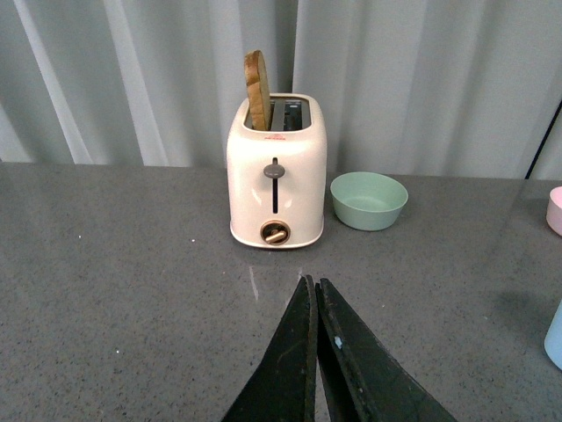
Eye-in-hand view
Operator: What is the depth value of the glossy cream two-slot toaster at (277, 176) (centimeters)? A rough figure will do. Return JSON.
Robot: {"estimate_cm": 39}
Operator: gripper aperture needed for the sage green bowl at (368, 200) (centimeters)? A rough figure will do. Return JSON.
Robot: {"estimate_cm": 11}
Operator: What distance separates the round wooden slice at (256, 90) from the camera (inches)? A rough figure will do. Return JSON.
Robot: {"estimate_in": 18}
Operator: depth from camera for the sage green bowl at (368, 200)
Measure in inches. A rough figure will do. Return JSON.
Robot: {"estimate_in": 24}
